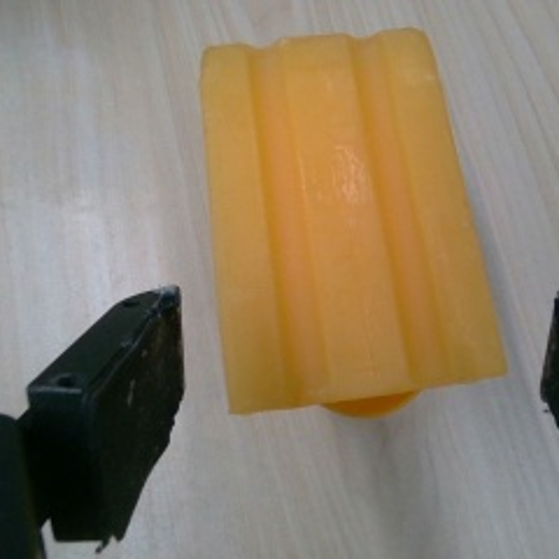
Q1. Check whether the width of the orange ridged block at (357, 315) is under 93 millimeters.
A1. yes

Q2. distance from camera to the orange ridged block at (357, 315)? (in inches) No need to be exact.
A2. about 5 inches

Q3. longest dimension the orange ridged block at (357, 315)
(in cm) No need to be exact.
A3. about 11 centimeters

